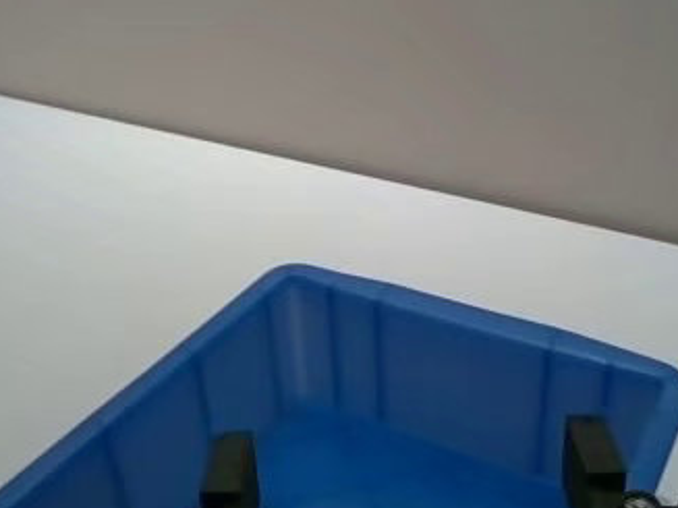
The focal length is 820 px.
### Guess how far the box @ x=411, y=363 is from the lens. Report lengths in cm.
approx. 34.3 cm

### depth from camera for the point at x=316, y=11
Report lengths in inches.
approx. 22.1 in

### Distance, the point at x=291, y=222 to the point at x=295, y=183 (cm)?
approx. 6.0 cm

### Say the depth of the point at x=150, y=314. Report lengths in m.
approx. 0.466 m

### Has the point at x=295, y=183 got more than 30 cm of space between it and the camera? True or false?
true

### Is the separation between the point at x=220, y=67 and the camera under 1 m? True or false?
true

